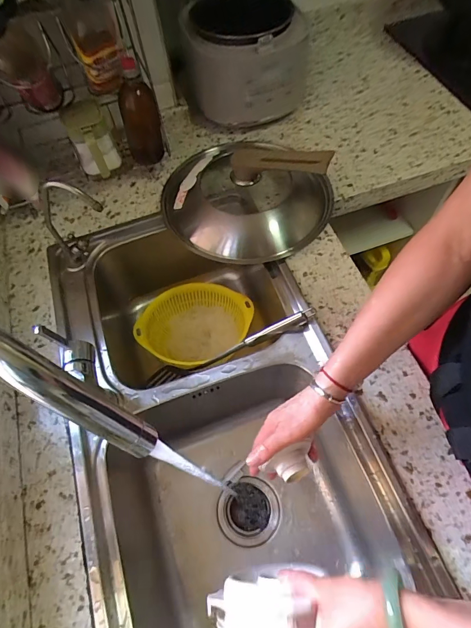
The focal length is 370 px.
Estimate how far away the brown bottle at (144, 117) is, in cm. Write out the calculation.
Edges: (125, 55), (152, 164)
Physical span ~ 20.1 cm
Span in the image = sqrt((152 - 125)**2 + (164 - 55)**2) = 112 px
Distance from the camera = focal length * physical span / span in the image = 370 * 20.1 / 112 = 66.4 cm
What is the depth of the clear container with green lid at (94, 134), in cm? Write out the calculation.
Edges: (76, 102), (109, 177)
Physical span ~ 14.9 cm
Span in the image = sqrt((109 - 76)**2 + (177 - 102)**2) = 82 px
Distance from the camera = focal length * physical span / span in the image = 370 * 14.9 / 82 = 67.2 cm
